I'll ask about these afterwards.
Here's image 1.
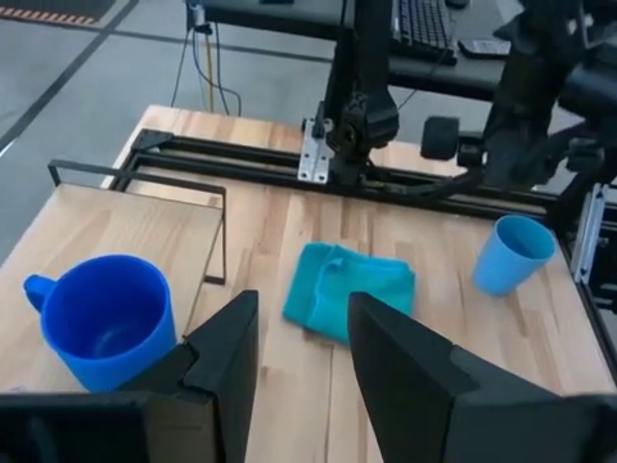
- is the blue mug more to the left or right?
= left
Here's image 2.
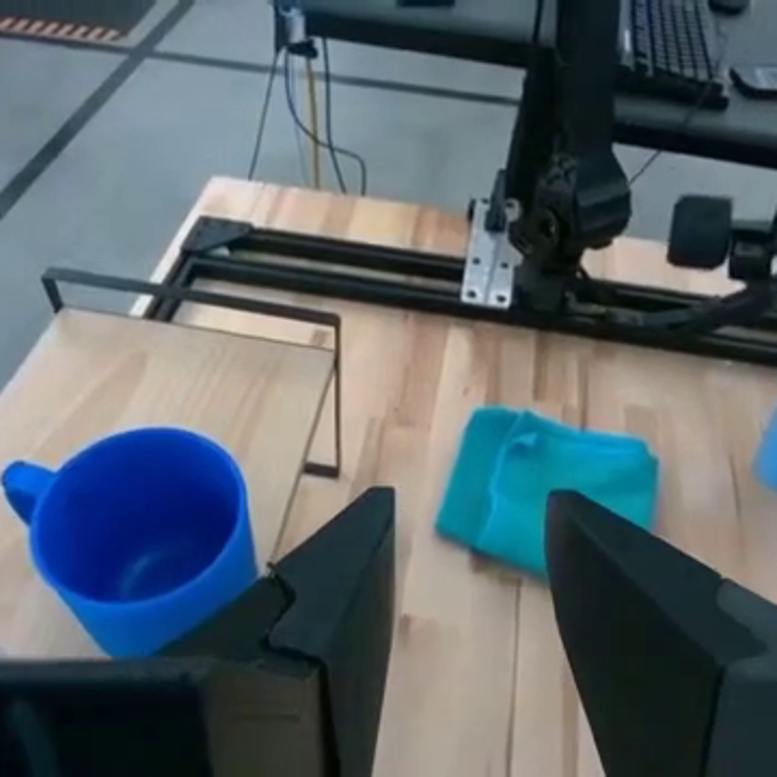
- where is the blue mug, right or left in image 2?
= left
